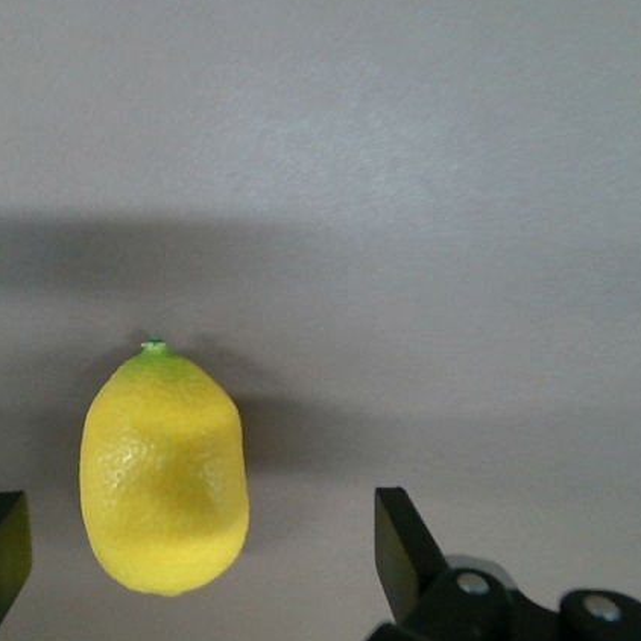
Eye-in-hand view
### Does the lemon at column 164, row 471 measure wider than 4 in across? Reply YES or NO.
NO

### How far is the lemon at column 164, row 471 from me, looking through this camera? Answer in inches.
Around 7.4 in

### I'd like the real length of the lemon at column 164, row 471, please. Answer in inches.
Around 3.4 in

